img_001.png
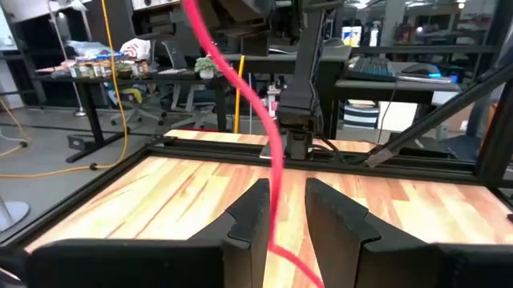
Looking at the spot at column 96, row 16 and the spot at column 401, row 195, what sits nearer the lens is the spot at column 401, row 195.
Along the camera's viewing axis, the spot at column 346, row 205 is 0.077 meters out.
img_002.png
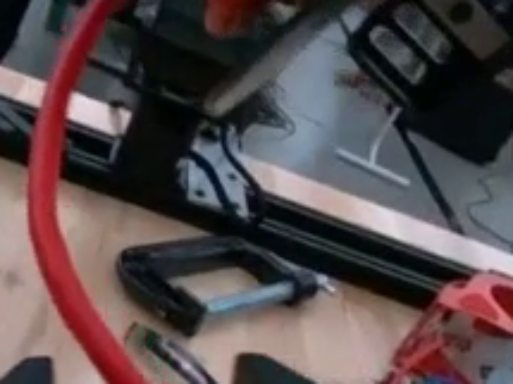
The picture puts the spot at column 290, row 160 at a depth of 3.224 meters.
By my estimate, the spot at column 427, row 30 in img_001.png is 3.083 meters from the camera.
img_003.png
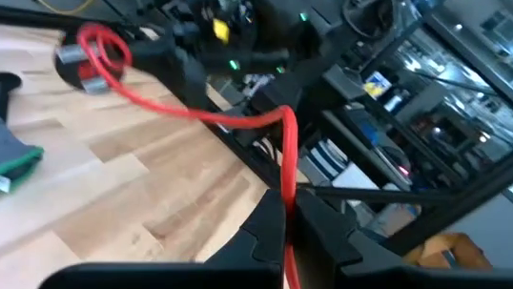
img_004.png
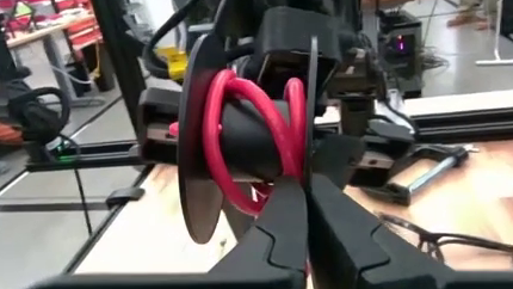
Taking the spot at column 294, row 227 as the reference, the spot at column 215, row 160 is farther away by 0.048 meters.
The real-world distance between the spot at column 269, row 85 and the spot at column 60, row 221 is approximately 2.161 meters.
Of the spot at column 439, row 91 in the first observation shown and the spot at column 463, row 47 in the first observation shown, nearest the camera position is the spot at column 439, row 91 in the first observation shown.
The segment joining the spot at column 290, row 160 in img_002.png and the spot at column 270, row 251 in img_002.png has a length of 2.588 meters.
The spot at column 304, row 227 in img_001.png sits 0.401 meters from the camera.
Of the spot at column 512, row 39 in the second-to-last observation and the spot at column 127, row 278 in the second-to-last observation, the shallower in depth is the spot at column 127, row 278 in the second-to-last observation.
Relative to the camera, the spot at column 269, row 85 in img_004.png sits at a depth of 0.241 meters.
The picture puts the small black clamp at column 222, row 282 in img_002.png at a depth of 0.575 meters.
